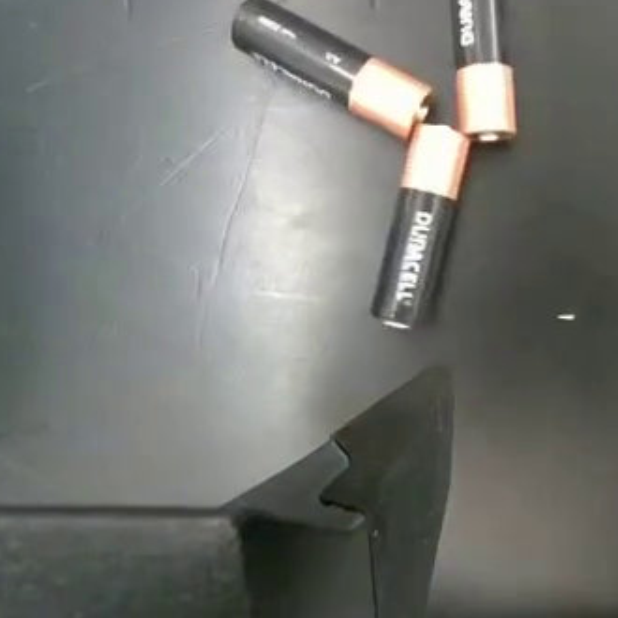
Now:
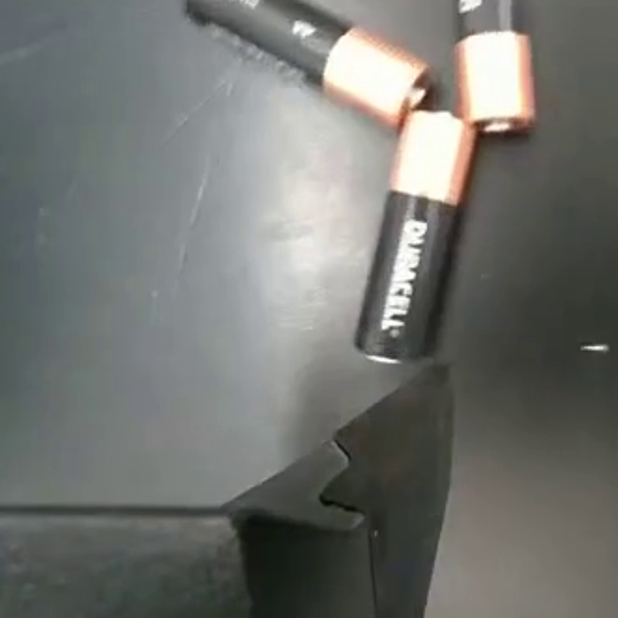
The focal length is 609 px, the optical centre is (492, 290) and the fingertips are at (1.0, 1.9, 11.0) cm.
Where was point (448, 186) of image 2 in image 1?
[449, 184]
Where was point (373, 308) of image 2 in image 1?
[388, 282]
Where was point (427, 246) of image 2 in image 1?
[432, 232]
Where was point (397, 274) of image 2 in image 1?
[408, 254]
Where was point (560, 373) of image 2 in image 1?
[540, 340]
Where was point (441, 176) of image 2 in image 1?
[443, 177]
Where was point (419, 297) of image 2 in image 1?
[425, 274]
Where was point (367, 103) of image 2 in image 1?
[385, 118]
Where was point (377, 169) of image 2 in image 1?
[390, 171]
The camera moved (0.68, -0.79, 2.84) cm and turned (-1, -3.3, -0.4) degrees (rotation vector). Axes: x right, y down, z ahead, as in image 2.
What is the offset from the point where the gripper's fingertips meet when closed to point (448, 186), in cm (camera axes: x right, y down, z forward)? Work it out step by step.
In image 1: (449, 184)
Lens distortion: small
Corrected for the turn = (449, 184) rotated by (1, 3.3, 0.4) degrees = (485, 173)
Parallax in x = 485 − 448 = 37 px
Pixels from centre = 485 − 492 = -7 px
Depth = (focal length × move right − pixels from centre × move ahead) ÷ parallax = (609 × 0.68 − (-7) × 2.84) ÷ 37 = (414.12 − (-19.88)) ÷ 37 = 434 ÷ 37 = 11.7 cm
Right of the camera = (x − centre x) × depth ÷ focal length = (448 − 492) × 11.7 ÷ 609 = -0.8 cm
Down from the camera = (y − centre y) × depth ÷ focal length = (186 − 290) × 11.7 ÷ 609 = -2.0 cm
From the fingertips = (right, down, depth) − fingertips = (-0.8, -2.0, 11.7) − (1.0, 1.9, 11.0) = (-1.8, -3.9, 0.7) cm
Between the fingers? no
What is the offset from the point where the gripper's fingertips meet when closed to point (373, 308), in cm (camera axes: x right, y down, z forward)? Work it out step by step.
In image 1: (388, 282)
Lens distortion: small
Corrected for the turn = (388, 282) rotated by (1, 3.3, 0.4) degrees = (424, 271)
Parallax in x = 424 − 373 = 51 px
Pixels from centre = 424 − 492 = -68 px
Depth = (focal length × move right − pixels from centre × move ahead) ÷ parallax = (609 × 0.68 − (-68) × 2.84) ÷ 51 = (414.12 − (-193.12)) ÷ 51 = 607.24 ÷ 51 = 11.9 cm
Right of the camera = (x − centre x) × depth ÷ focal length = (373 − 492) × 11.9 ÷ 609 = -2.3 cm
Down from the camera = (y − centre y) × depth ÷ focal length = (308 − 290) × 11.9 ÷ 609 = 0.4 cm
From the fingertips = (right, down, depth) − fingertips = (-2.3, 0.4, 11.9) − (1.0, 1.9, 11.0) = (-3.3, -1.5, 0.9) cm
Between the fingers? maybe
